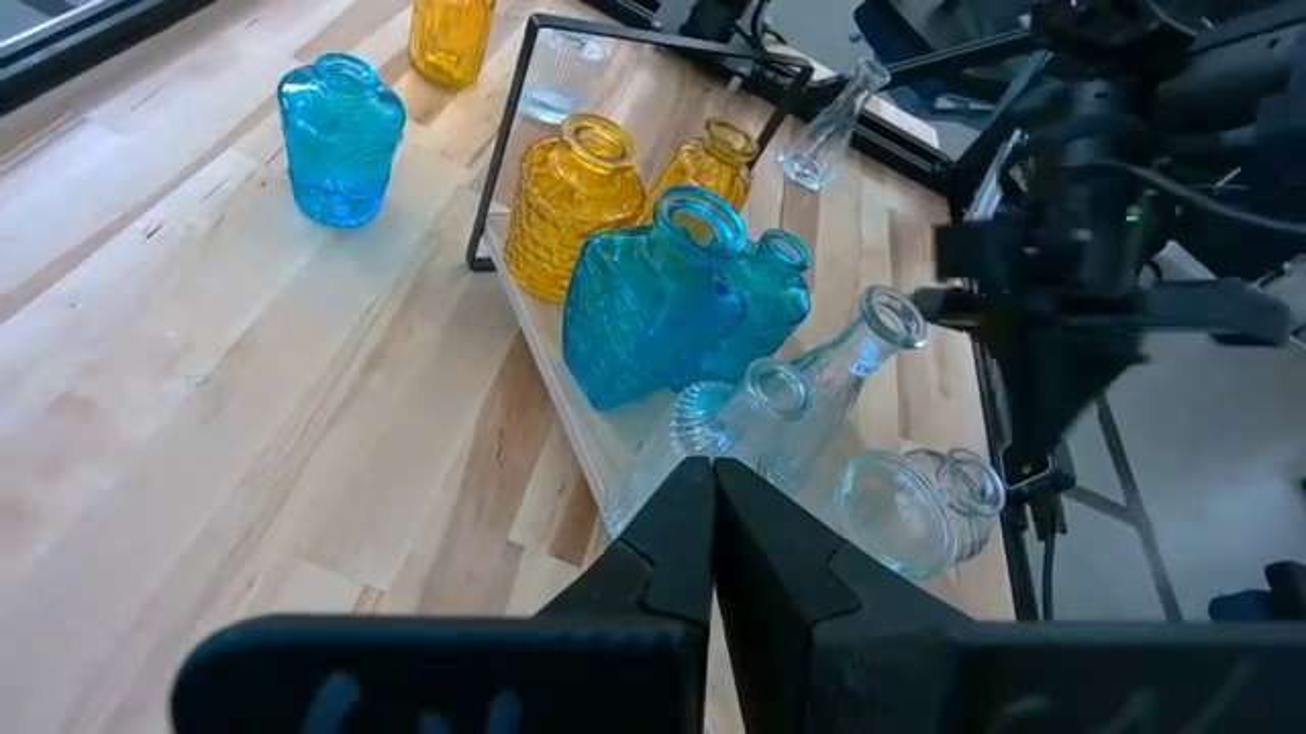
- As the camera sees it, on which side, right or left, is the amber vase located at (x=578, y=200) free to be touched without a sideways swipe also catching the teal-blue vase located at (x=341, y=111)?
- right
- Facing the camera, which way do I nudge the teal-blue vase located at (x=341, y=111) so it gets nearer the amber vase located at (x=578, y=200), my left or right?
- left
